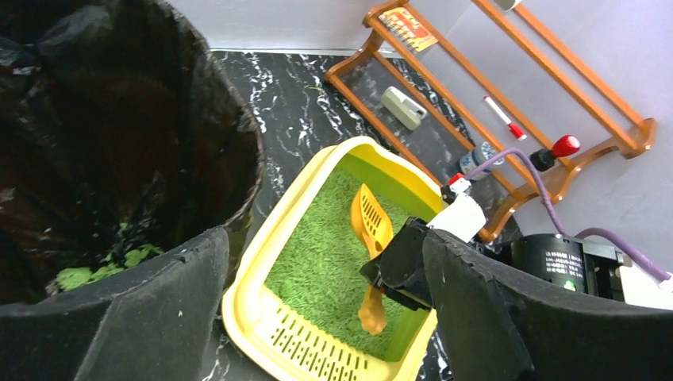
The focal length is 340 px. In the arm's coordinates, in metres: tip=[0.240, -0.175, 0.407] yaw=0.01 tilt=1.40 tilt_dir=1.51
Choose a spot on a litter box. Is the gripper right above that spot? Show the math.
Litter box: at (298, 352)
Where the gripper would land: (225, 327)
Offset right in the image ≈ 0.087 m
Offset up in the image ≈ -0.024 m
Image right, in the arm's axes = (cos(yaw), sin(yaw)) = (cos(0.01), sin(0.01)) = (1.000, 0.010)
Image up, in the arm's axes = (-sin(yaw), cos(yaw)) = (-0.010, 1.000)
Move = offset right * image right + offset up * image up = 0.087 * (1.000, 0.010) + (-0.024) * (-0.010, 1.000) = (0.087, -0.023) m
New position = tip + move = (0.240, -0.175) + (0.087, -0.023) = (0.327, -0.198) m
Distance to move = sqrt(0.087^2 + (-0.023)^2) = 0.090 m
Lined up (within 0.02 m)? 0.090 >= 0.02, so no
